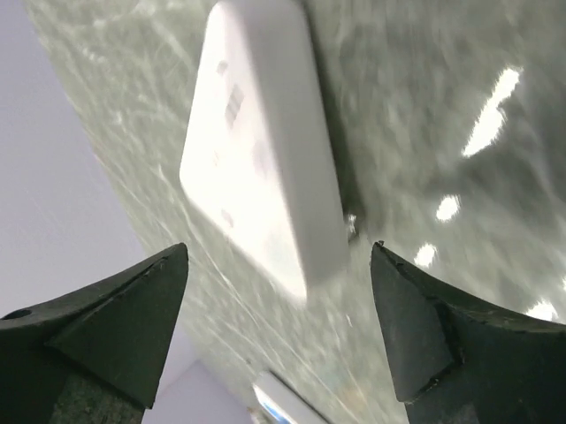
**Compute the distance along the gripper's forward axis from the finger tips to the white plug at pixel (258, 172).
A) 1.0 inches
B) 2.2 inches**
A

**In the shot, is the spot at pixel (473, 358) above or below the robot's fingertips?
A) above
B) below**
B

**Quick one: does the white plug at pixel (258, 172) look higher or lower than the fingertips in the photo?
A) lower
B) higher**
B

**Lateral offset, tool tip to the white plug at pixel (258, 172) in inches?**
Left by 0.3 inches

